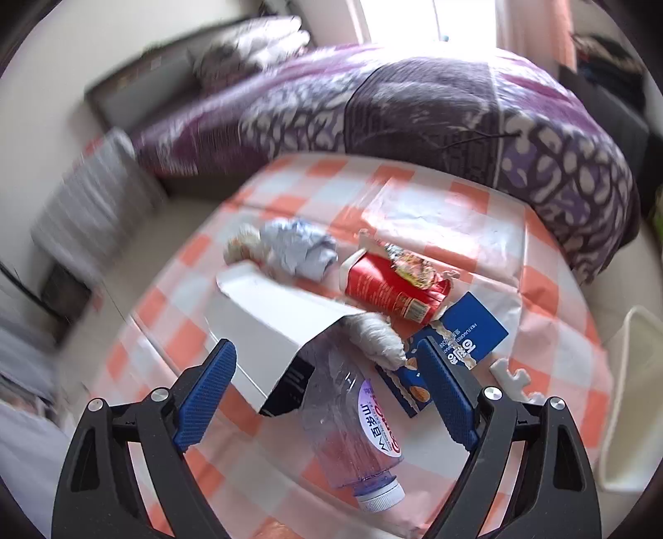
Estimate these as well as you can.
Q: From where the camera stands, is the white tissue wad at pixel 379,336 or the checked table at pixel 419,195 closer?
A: the white tissue wad
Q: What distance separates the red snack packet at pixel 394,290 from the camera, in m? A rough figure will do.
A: Its depth is about 0.20 m.
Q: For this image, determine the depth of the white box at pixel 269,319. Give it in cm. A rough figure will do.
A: 18 cm or so.
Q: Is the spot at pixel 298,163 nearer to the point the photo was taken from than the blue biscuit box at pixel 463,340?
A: No
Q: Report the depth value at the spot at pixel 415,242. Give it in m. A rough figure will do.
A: The depth is 0.26 m.
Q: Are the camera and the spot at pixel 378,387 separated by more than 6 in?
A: Yes
